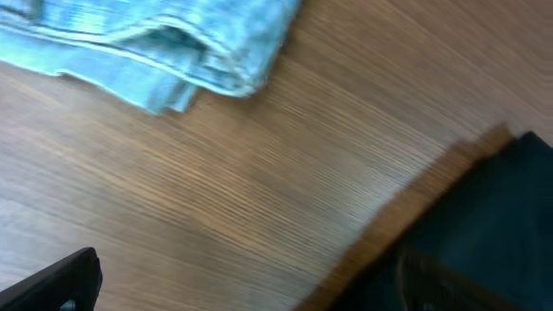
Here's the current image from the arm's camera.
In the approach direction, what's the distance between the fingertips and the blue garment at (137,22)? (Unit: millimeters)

71 mm

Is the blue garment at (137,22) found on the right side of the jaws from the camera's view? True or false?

false

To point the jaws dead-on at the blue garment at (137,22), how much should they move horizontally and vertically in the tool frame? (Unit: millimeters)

48 mm to the left, then 66 mm up

